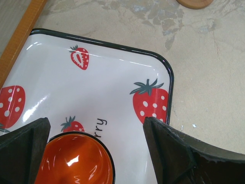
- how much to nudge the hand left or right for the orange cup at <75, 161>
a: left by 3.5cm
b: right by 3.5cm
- a
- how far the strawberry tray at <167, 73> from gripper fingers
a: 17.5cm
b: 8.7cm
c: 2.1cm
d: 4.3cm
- a
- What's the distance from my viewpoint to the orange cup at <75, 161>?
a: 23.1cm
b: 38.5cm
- a
